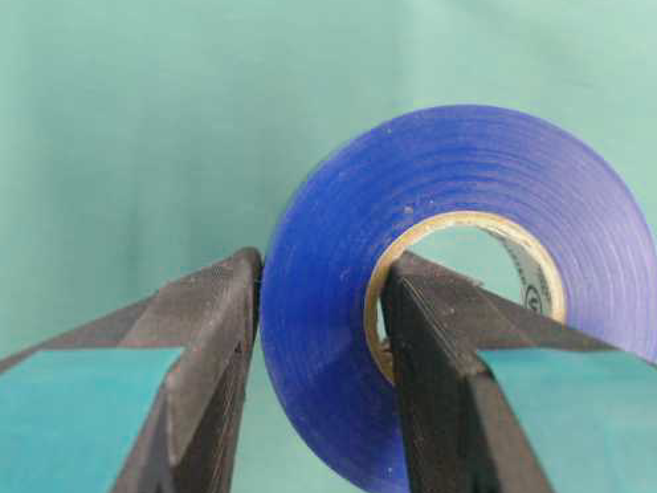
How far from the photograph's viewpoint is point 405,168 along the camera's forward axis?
14.0 centimetres

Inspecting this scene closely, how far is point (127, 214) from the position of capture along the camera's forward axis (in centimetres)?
22.9

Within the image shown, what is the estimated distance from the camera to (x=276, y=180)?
0.777ft

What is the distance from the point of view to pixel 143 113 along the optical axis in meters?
0.232

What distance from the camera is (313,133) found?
24.0cm

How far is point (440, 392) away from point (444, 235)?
0.141 m

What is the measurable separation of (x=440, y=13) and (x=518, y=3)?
0.025m

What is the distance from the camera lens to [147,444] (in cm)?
8.5

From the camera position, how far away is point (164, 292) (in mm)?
131

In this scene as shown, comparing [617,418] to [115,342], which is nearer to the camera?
[617,418]

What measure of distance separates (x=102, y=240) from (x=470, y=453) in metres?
0.160

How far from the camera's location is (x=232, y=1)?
0.784ft

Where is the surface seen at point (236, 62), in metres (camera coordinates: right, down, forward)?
(-0.026, -0.052, 0.238)

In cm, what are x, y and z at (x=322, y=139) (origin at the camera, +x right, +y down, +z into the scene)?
(-0.2, -3.0, 24.0)

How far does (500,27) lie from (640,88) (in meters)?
0.047

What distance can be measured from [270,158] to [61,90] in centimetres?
6.0

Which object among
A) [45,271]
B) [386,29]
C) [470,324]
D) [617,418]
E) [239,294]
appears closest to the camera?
[617,418]

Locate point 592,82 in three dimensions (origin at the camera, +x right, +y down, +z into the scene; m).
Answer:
(0.079, -0.049, 0.256)

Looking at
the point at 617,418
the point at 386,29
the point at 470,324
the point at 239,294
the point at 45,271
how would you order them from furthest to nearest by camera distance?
the point at 386,29
the point at 45,271
the point at 239,294
the point at 470,324
the point at 617,418

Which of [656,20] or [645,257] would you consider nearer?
[645,257]

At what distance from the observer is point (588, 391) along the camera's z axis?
8.5cm

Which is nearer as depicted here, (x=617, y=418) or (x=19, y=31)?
(x=617, y=418)
